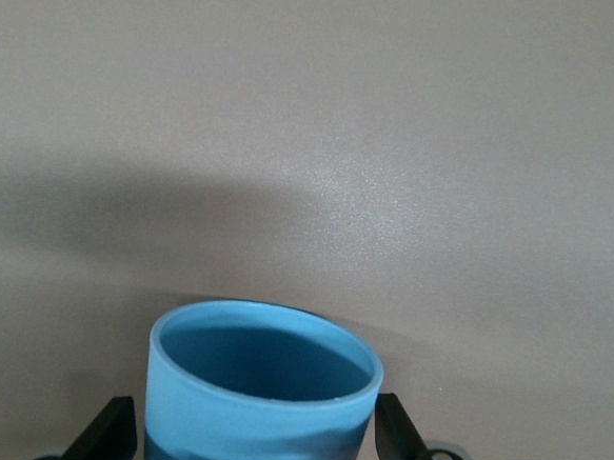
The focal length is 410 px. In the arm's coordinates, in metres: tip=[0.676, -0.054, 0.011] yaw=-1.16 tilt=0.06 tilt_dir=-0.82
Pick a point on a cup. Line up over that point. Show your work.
Cup: pixel (260, 412)
Where the gripper would land: (256, 402)
Offset right in the picture: about 0.002 m
Offset up in the picture: about 0.022 m (measured parallel to the ground, though from here the point appears below the landing spot)
Picture right, in the arm's axes = (cos(yaw), sin(yaw)) = (cos(-1.16), sin(-1.16)) = (0.399, -0.917)
Picture up, in the arm's axes = (-sin(yaw), cos(yaw)) = (0.917, 0.399)
Move = offset right * picture right + offset up * picture up = 0.002 * (0.399, -0.917) + 0.022 * (0.917, 0.399) = (0.021, 0.007) m
Goal = tip + move = (0.676, -0.054) + (0.021, 0.007) = (0.697, -0.047) m
Distance to move = sqrt(0.021^2 + 0.007^2) = 0.022 m
Lined up already (within 0.02 m)? 0.022 >= 0.02, so no
